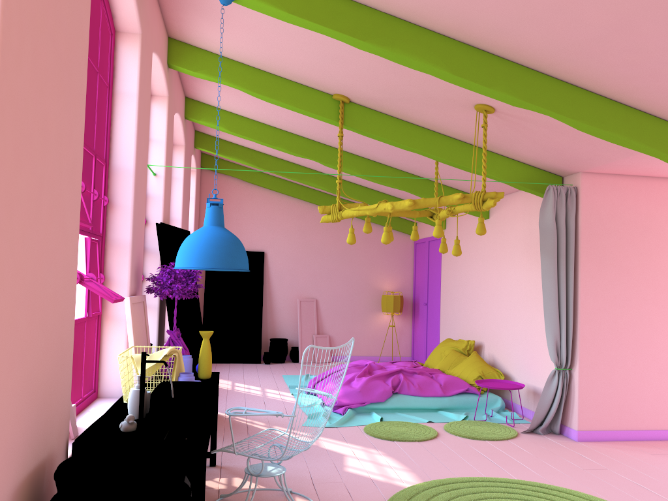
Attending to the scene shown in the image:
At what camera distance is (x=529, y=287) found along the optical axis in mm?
7392

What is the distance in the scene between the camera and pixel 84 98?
116 inches

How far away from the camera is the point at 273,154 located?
9.90 meters

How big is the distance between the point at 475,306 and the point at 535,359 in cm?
193

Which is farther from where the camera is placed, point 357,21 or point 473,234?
point 473,234

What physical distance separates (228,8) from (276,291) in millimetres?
7368

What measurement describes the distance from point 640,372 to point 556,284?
4.45 feet

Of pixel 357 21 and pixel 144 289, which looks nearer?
pixel 357 21

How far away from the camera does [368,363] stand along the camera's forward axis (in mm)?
8514

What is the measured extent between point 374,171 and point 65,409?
6203 millimetres

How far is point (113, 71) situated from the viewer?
4.46 m

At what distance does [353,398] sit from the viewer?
729 centimetres

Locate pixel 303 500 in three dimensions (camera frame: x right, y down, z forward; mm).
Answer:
(-232, 1817, 4327)

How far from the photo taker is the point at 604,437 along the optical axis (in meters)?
6.28

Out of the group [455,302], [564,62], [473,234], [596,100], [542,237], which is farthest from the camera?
[455,302]

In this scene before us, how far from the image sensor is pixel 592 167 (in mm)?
6154

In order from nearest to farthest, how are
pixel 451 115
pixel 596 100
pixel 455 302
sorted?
pixel 596 100 < pixel 451 115 < pixel 455 302

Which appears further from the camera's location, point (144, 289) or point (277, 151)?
point (277, 151)

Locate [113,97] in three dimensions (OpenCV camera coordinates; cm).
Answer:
(-170, -123, 446)

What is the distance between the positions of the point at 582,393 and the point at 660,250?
1851 mm

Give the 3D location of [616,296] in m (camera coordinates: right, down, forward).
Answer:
(3.12, 0.43, 6.38)

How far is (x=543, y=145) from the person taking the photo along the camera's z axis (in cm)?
594

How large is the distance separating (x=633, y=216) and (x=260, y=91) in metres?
4.34
